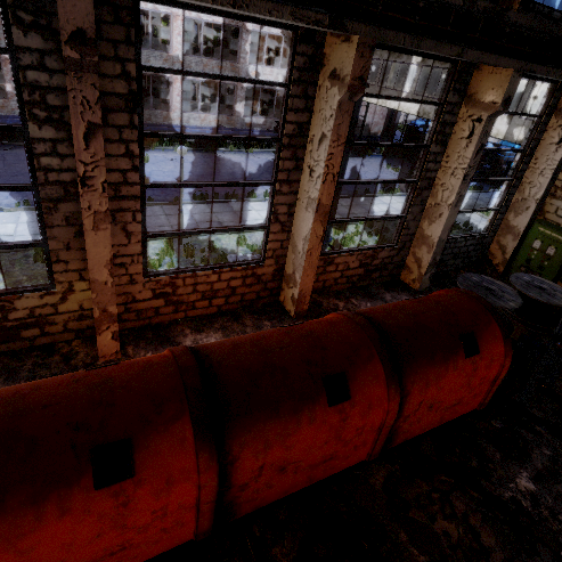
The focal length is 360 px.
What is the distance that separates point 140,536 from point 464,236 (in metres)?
12.2

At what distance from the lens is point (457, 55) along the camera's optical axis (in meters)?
7.07

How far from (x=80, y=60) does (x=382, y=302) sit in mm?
9058

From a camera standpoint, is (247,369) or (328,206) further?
(328,206)

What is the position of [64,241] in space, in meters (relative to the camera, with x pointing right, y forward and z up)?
(-3.99, 6.67, 0.75)

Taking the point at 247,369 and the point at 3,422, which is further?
the point at 247,369

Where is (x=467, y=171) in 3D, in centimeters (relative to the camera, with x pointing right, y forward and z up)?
(497, 948, 293)

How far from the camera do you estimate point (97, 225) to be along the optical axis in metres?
5.99

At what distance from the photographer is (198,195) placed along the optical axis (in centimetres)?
1637

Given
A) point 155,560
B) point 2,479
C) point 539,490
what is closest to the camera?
point 2,479

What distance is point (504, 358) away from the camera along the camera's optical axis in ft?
23.7

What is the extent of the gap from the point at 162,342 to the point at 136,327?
78 cm

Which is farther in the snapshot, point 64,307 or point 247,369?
point 64,307

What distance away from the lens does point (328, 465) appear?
607 centimetres

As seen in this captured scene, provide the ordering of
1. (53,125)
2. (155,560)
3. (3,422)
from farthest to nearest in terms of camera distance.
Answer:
(53,125)
(155,560)
(3,422)

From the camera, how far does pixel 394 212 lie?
748 inches

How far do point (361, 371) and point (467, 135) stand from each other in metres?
7.17

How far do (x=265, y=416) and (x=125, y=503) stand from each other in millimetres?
1794

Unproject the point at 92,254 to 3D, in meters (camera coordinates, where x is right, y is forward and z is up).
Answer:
(-3.23, 6.24, 0.47)

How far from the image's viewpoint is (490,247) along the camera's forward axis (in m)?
13.6

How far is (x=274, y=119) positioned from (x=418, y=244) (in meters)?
20.4

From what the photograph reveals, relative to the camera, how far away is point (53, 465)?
155 inches

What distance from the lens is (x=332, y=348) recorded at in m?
5.79
